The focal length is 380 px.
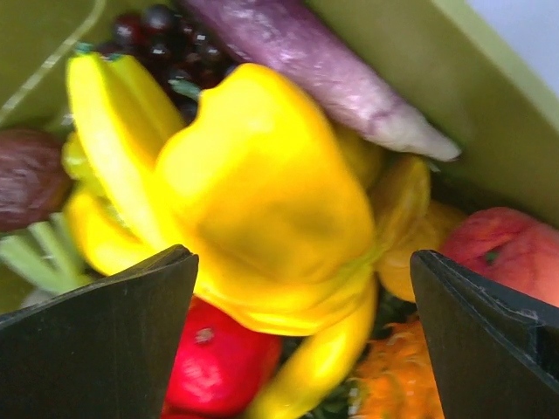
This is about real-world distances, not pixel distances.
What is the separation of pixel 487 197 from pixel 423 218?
3.3cm

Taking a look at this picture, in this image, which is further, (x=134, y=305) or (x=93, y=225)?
(x=93, y=225)

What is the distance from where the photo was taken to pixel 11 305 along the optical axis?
25.1cm

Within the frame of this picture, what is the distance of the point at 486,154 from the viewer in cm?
15.1

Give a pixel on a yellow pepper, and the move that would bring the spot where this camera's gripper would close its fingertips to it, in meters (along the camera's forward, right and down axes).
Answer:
[264, 192], offset (-0.014, -0.014, -0.024)

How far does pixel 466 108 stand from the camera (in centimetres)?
13.9

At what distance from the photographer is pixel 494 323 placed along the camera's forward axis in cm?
8.1

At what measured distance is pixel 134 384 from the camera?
4.00 inches

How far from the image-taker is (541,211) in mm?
148

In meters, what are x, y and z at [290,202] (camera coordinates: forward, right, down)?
(0.137, 0.004, -0.002)

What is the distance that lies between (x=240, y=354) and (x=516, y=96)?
172 millimetres

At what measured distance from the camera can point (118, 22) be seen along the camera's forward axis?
0.755 feet

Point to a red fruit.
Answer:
(220,362)

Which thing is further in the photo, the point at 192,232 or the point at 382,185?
the point at 382,185

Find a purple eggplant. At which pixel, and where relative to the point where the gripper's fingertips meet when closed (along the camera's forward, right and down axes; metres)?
(325, 70), offset (0.014, 0.011, -0.079)

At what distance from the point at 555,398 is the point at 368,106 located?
131 mm

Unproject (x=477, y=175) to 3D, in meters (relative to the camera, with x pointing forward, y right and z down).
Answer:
(0.171, 0.094, -0.016)

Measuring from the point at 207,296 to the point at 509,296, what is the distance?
122mm

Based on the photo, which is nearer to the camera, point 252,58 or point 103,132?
point 103,132

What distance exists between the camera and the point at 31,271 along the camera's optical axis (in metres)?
0.223
